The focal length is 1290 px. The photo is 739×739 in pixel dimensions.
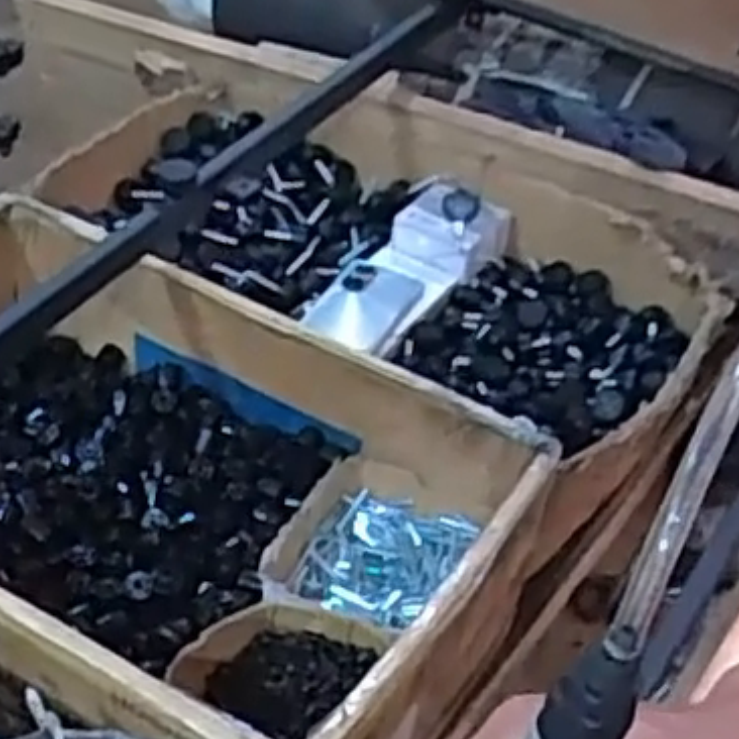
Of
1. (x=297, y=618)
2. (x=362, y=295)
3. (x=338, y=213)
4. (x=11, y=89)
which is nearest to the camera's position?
(x=297, y=618)

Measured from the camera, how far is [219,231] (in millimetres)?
1242

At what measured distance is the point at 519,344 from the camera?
45.62 inches

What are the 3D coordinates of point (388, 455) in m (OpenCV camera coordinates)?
(0.014, 0.066, 0.988)

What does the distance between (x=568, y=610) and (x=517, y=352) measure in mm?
234

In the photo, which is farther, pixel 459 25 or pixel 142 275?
pixel 459 25

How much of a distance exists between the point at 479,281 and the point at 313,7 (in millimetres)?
450

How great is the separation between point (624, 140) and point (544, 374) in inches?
9.28

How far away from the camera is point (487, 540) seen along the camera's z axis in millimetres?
830

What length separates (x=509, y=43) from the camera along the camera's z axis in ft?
4.340

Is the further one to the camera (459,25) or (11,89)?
(11,89)

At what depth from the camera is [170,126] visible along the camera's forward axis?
131.4 cm

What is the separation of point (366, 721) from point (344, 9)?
38.38 inches

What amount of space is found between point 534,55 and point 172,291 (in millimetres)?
500

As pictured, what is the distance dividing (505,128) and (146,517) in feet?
1.678

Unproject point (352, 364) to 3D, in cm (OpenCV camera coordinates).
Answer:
(-1.3, -0.3, 95.1)

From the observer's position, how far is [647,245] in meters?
1.176

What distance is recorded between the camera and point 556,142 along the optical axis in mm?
1212

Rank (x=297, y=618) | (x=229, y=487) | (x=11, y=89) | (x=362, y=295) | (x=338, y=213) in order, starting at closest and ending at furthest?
(x=297, y=618) < (x=229, y=487) < (x=362, y=295) < (x=338, y=213) < (x=11, y=89)

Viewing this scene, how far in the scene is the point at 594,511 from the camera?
104.5cm

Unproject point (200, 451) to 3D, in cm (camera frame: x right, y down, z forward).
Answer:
(-13.4, 6.5, 102.0)

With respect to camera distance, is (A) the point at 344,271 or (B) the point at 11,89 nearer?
(A) the point at 344,271

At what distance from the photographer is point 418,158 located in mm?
1313
